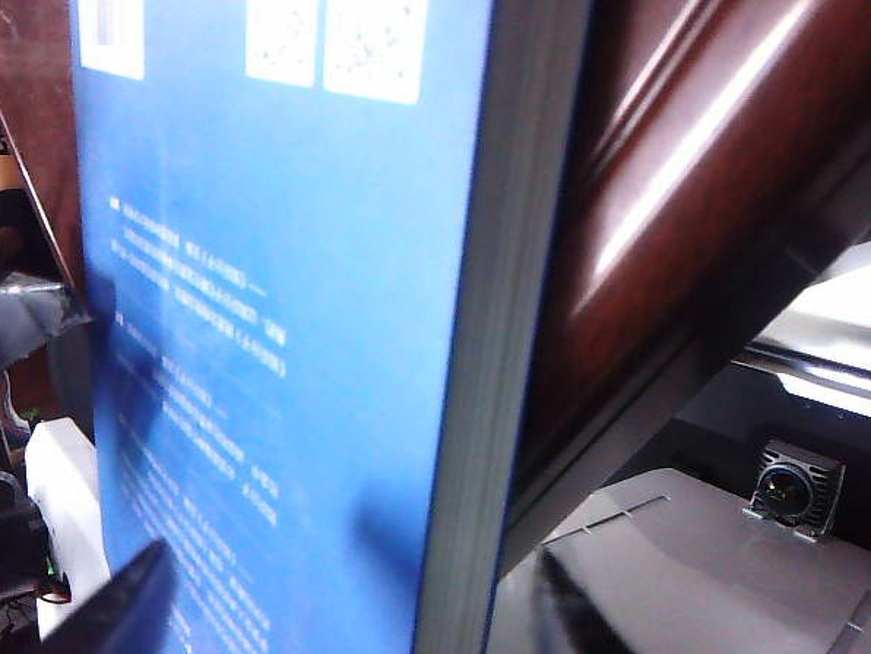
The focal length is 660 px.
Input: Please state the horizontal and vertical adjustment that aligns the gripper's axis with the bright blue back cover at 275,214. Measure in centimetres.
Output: left by 1.6, up by 5.1
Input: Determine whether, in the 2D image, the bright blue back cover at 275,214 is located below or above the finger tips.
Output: above
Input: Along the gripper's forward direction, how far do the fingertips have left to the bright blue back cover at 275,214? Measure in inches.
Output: 1.4
